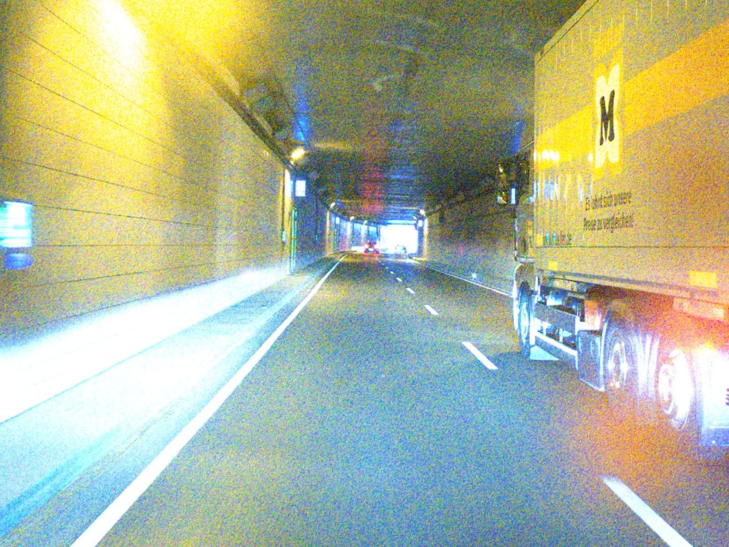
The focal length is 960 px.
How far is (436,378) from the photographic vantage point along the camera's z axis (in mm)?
11150

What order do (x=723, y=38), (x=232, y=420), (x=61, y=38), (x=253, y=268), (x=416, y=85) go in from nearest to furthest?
1. (x=723, y=38)
2. (x=61, y=38)
3. (x=232, y=420)
4. (x=416, y=85)
5. (x=253, y=268)

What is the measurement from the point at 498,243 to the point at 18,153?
3717 centimetres

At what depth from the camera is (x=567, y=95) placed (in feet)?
34.6

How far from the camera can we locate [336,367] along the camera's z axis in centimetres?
1193

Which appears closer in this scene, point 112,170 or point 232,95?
point 112,170

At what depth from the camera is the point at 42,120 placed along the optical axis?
7.35 metres

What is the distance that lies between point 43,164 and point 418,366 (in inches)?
241

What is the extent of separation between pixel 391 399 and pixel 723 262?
14.2 feet

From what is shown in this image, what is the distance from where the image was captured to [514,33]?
578 inches

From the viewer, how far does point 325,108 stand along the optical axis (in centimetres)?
2352

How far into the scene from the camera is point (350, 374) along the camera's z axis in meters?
11.5

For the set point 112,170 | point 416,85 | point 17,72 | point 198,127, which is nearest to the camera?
point 17,72

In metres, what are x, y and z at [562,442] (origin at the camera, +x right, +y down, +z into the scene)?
(1.58, 1.28, 7.59)

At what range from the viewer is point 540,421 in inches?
339

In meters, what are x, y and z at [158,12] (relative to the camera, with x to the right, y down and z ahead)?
(-2.41, -2.92, 11.17)

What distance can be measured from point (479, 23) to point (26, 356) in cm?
898

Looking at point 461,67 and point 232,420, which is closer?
point 232,420

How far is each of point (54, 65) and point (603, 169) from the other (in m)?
5.02

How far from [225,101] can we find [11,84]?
10.7 m

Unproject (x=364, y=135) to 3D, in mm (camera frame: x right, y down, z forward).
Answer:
(1, -4055, 29432)

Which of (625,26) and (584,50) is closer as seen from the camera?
(625,26)

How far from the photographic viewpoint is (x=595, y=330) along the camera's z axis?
10112 mm
